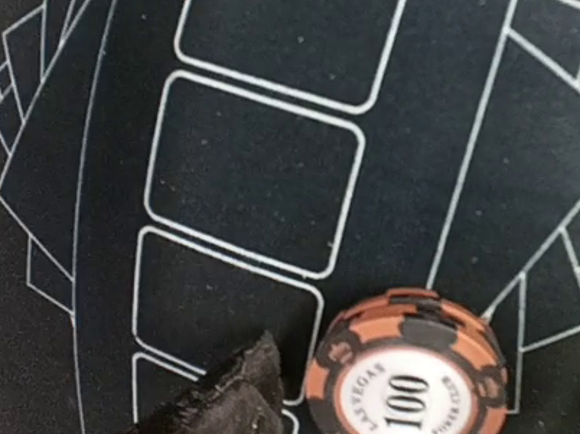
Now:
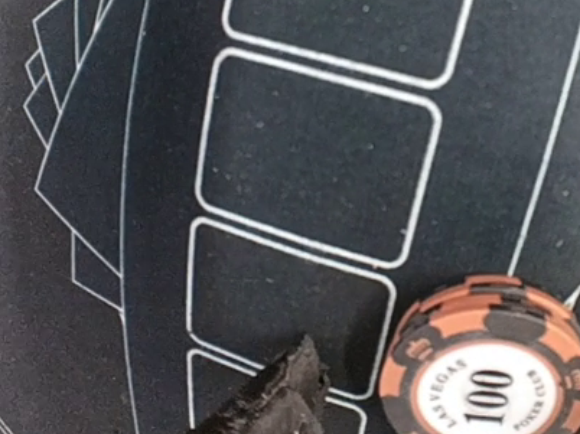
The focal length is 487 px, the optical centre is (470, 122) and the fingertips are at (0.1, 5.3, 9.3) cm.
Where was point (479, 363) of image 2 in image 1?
[396, 368]
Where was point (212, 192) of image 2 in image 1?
[159, 203]
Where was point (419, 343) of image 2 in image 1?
[340, 347]
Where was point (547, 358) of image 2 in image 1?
[459, 365]
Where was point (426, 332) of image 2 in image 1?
[346, 336]
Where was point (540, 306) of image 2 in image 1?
[453, 317]
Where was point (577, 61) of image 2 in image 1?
[490, 91]
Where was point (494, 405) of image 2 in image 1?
[412, 410]
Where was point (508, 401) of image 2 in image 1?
[425, 406]
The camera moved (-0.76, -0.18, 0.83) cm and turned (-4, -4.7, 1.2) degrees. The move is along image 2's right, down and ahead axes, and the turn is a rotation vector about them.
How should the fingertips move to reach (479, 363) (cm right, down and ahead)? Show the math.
Match in image 1: (396, 368)
Lens distortion: too large to triangulate
Depth: about 7.9 cm
Right of the camera: about 0.2 cm
Down from the camera: about 4.2 cm
Offset = (right, down, depth) - fingertips = (0.2, 4.2, 7.9) - (0.1, 5.3, 9.3) = (0.1, -1.1, -1.4) cm
Between the fingers? maybe
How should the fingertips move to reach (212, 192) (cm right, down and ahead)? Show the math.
Match in image 1: (159, 203)
Lens distortion: too large to triangulate
Depth: about 8.9 cm
Right of the camera: about -5.2 cm
Down from the camera: about 1.4 cm
Offset = (right, down, depth) - fingertips = (-5.2, 1.4, 8.9) - (0.1, 5.3, 9.3) = (-5.3, -3.9, -0.4) cm
Between the fingers? no
